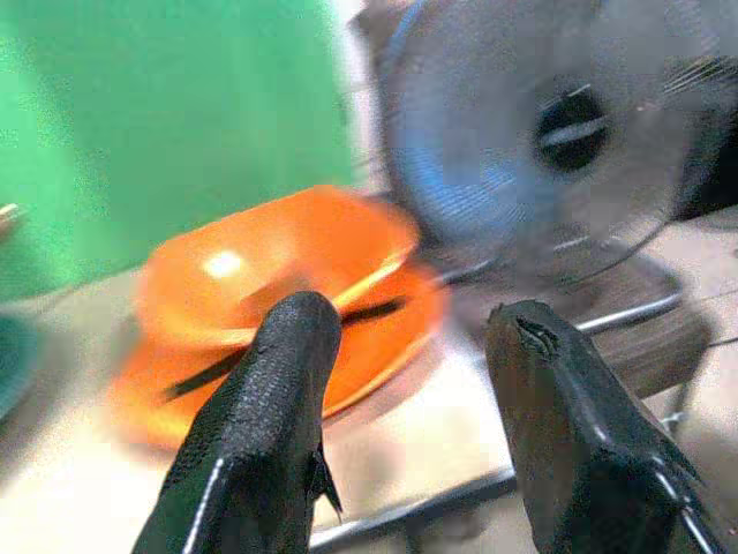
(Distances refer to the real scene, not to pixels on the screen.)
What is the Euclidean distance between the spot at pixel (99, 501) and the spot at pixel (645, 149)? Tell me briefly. roughly 643 mm
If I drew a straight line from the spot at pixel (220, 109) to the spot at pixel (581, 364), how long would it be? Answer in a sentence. My estimate is 424 mm.
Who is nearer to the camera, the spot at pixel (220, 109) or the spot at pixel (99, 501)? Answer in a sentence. The nearer one is the spot at pixel (99, 501).
